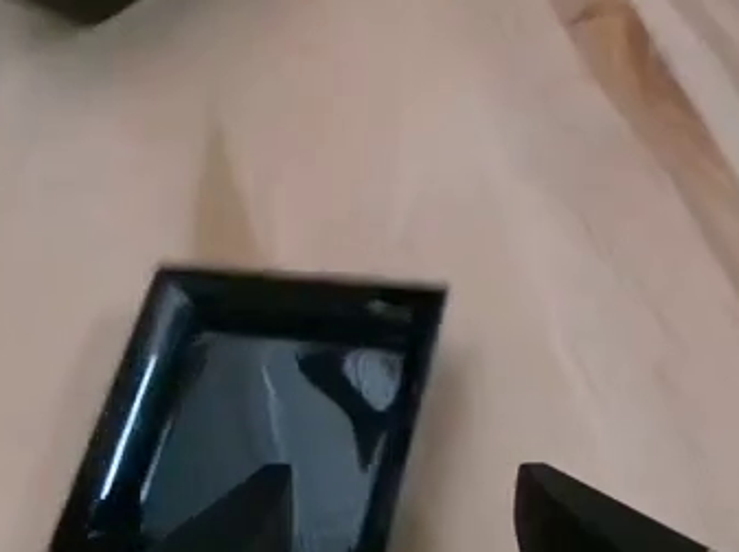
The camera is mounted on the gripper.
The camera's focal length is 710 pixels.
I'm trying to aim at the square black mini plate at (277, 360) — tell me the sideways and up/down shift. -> Left by 0.9 inches, then up by 0.3 inches
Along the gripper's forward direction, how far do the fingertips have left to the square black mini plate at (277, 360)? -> ~1.6 inches
